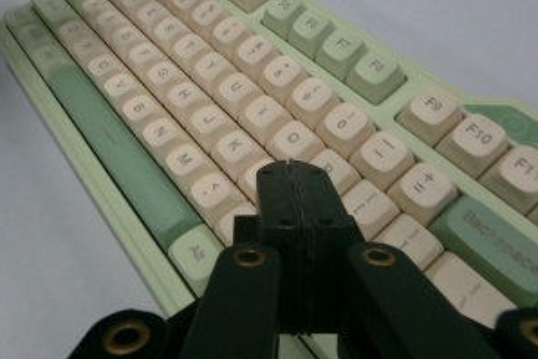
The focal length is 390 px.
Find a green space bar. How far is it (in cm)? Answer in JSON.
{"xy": [168, 215], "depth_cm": 14.9}
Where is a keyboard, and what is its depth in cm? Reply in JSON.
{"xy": [197, 76], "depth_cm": 18.3}
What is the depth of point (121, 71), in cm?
19.3
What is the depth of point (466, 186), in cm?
13.8
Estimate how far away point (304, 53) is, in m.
0.18
